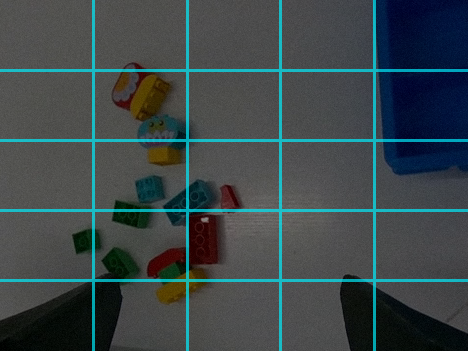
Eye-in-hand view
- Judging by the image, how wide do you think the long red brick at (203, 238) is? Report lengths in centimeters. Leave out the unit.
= 4.1
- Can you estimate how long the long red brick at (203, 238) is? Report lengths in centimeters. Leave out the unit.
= 6.5
